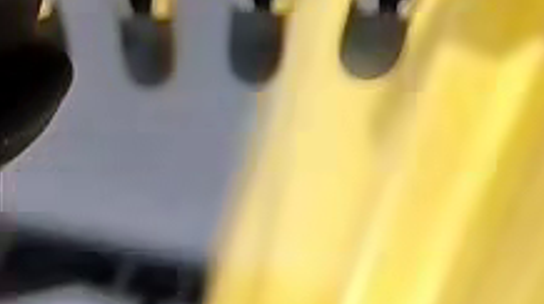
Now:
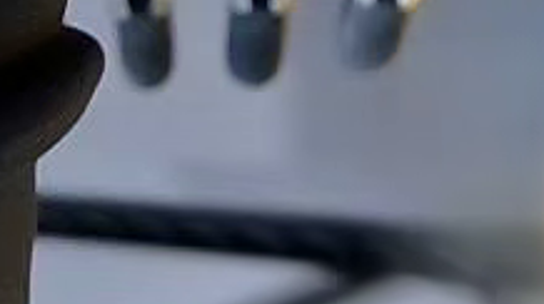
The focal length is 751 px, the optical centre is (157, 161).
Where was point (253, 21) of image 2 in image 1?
on the gripper
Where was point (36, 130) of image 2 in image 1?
on the gripper
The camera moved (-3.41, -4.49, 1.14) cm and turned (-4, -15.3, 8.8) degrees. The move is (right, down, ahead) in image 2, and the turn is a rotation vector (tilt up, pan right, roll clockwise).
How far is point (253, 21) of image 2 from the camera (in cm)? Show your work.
Same point in image 1: it moves with the camera, so can't triangulate
Depth by eye ≈ 18.9 cm
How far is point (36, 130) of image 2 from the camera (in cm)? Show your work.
Same point in image 1: it moves with the camera, so can't triangulate
Depth by eye ≈ 6.6 cm
